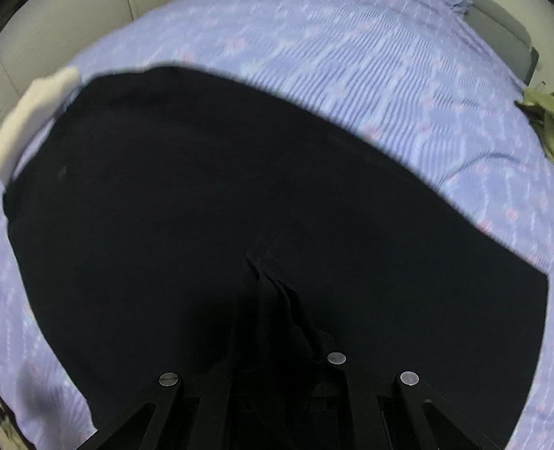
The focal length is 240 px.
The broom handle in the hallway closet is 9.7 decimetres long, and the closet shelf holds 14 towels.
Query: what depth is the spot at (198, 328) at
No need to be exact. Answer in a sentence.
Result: The camera is 4 inches from the spot at (198, 328).
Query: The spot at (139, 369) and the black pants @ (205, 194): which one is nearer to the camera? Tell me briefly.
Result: The spot at (139, 369), by the look of it.
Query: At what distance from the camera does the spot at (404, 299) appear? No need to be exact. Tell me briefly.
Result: Depth: 4 inches.
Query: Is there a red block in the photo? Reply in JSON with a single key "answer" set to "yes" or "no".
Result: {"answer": "no"}
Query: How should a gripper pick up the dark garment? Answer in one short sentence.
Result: Pinch a raised fold of the fabric gently and lift it slowly so it doesn't slip.
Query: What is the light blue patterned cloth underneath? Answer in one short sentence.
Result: The light blue patterned cloth is under the black garment.
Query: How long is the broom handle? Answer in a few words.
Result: 9.7 decimetres
